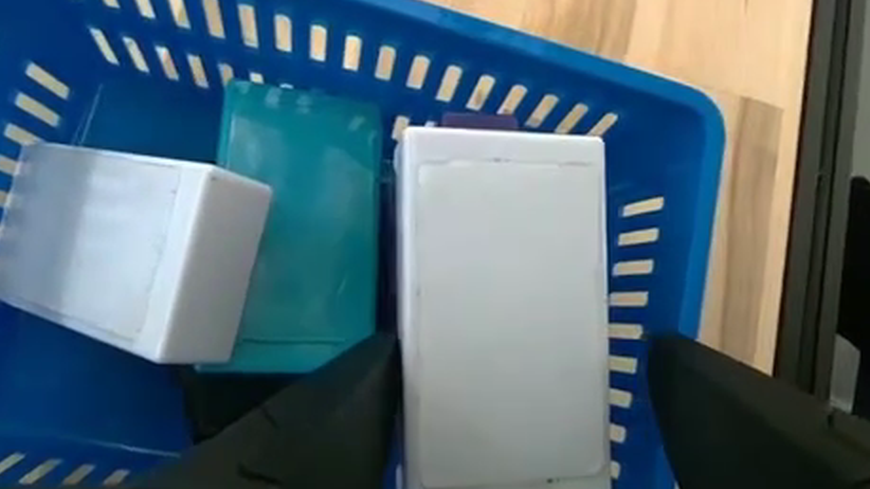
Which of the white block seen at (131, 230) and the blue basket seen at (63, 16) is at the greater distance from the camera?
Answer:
blue basket
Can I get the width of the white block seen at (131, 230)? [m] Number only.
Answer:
0.033
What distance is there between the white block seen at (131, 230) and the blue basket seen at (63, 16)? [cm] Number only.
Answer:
5.7
